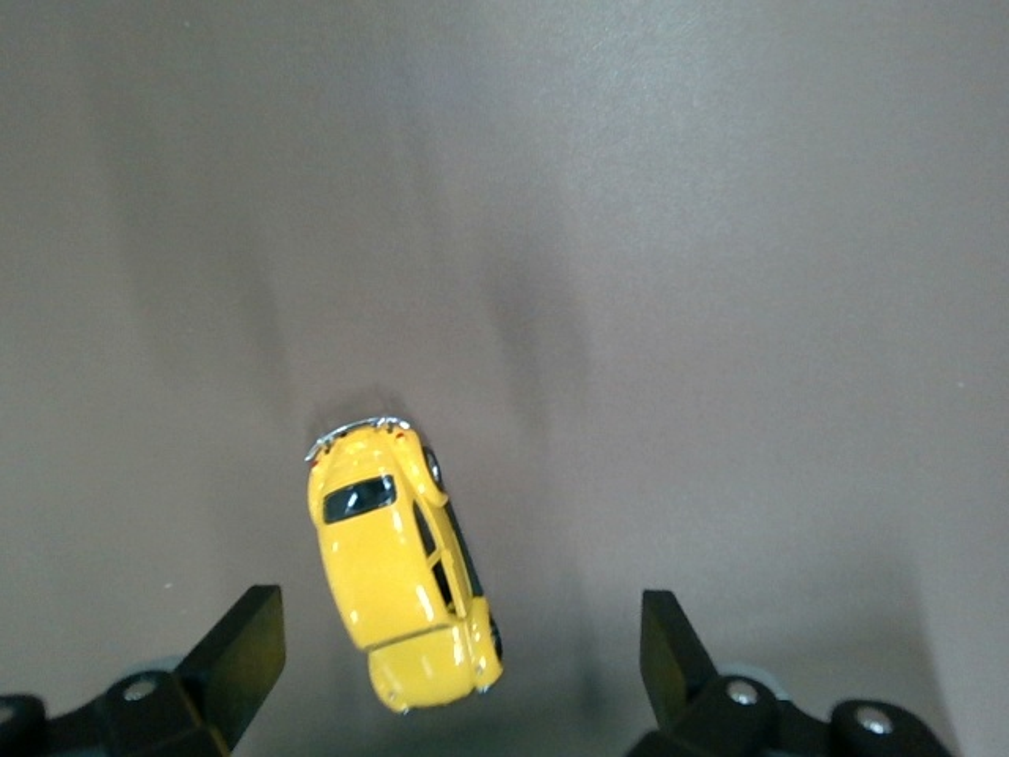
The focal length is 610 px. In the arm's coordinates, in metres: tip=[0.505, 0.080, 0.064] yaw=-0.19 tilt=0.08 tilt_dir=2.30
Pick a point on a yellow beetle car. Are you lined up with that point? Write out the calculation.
Yellow beetle car: pixel (404, 584)
Where the gripper would land: (489, 523)
Gap right in the image: about -0.026 m
Gap up in the image: about -0.010 m
Image right, in the arm's axes = (cos(yaw), sin(yaw)) = (cos(-0.19), sin(-0.19)) = (0.982, -0.189)
Image up, in the arm's axes = (-sin(yaw), cos(yaw)) = (0.189, 0.982)
Move = gap right * image right + gap up * image up = -0.026 * (0.982, -0.189) + (-0.010) * (0.189, 0.982) = (-0.027, -0.005) m
Goal = tip + move = (0.505, 0.080) + (-0.027, -0.005) = (0.478, 0.075) m
Length of the move = sqrt((-0.027)^2 + (-0.005)^2) = 0.027 m
Lined up (within 0.02 m)? 0.027 >= 0.02, so no
